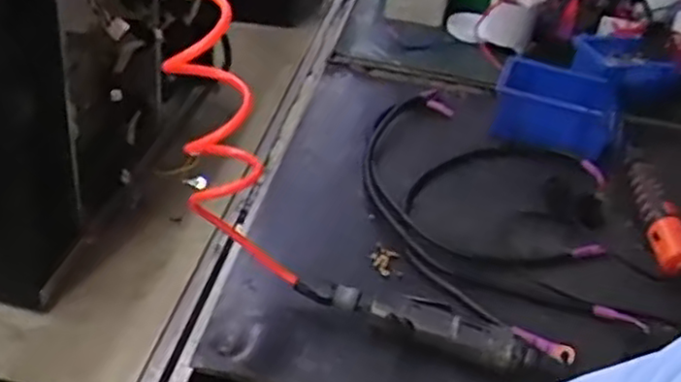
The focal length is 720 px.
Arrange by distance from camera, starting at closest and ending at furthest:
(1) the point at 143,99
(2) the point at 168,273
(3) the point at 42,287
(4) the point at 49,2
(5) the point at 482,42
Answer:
1. (4) the point at 49,2
2. (3) the point at 42,287
3. (2) the point at 168,273
4. (1) the point at 143,99
5. (5) the point at 482,42

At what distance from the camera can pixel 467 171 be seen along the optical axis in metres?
0.895

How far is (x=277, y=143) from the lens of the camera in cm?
95.4

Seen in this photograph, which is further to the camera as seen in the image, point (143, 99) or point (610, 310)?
point (143, 99)

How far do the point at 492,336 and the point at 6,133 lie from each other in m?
0.455

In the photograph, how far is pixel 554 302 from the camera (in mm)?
737

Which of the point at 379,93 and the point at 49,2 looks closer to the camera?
the point at 49,2

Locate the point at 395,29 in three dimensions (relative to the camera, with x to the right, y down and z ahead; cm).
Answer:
(9.2, -27.0, 120.7)

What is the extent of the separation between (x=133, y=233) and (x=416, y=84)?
1.652 ft

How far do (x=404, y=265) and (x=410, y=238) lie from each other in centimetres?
3.9

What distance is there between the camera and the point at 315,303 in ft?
2.278

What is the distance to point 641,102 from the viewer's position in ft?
3.363

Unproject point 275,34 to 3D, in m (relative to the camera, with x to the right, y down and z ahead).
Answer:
(-0.108, -0.258, 1.189)

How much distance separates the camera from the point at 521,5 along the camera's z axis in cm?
111.3

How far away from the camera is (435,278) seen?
0.757m

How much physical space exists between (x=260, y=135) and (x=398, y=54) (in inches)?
9.90

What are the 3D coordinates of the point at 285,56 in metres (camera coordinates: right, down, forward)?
(-0.087, -0.212, 1.141)

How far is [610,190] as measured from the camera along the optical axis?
0.896 m

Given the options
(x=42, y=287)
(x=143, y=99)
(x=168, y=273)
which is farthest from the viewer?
(x=143, y=99)

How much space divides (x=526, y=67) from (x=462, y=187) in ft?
0.785

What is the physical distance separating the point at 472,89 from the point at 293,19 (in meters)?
0.396

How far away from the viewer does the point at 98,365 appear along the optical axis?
64.1cm

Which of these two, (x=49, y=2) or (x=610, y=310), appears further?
(x=610, y=310)
